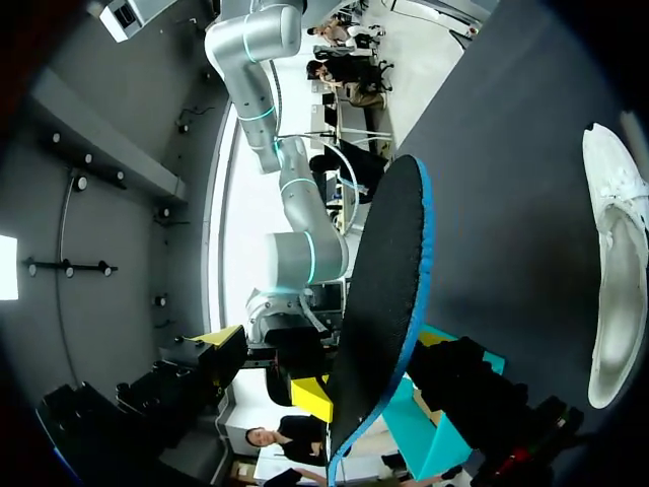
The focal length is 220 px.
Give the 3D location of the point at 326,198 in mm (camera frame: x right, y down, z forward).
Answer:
(47, -723, 3033)

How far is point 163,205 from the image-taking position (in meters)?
2.519

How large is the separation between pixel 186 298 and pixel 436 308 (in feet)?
10.536

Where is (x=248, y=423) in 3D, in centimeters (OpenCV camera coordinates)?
(-115.4, 273.7, 236.9)

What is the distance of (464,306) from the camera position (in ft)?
1.322

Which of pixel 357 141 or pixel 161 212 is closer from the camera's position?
pixel 161 212

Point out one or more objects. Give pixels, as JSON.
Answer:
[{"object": "insole", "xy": [390, 304]}]

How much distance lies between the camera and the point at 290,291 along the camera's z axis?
13.24 inches

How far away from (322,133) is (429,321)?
321.2cm

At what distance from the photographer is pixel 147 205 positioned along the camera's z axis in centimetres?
212.7

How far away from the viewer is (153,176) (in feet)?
6.033

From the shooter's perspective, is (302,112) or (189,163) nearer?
(189,163)

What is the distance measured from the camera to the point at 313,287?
8.739 ft

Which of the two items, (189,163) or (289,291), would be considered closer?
(289,291)

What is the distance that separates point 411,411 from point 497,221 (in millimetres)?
603

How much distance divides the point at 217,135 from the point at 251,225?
173.0cm

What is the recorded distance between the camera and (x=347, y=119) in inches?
132.20

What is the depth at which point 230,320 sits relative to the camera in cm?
301.9
